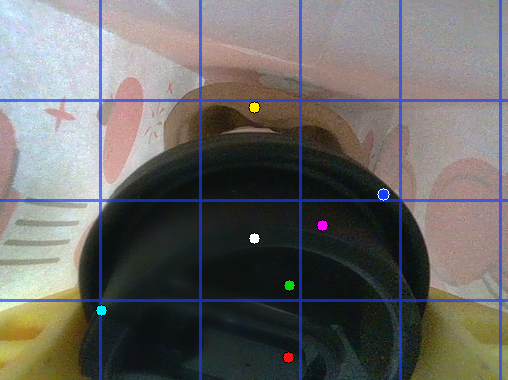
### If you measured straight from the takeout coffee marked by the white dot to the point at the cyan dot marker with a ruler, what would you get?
3.6cm

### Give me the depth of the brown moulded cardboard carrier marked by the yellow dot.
13.6cm

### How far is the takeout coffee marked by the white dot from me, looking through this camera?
6.2cm

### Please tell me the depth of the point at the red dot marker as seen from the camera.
7.7cm

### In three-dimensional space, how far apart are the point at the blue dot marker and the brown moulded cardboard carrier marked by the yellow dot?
7.8cm

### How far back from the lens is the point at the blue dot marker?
7.5cm

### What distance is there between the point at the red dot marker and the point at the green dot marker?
1.8cm

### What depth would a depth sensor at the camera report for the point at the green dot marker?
7.6cm

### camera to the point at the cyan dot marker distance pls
6.5cm

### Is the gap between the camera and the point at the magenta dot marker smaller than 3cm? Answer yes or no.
no

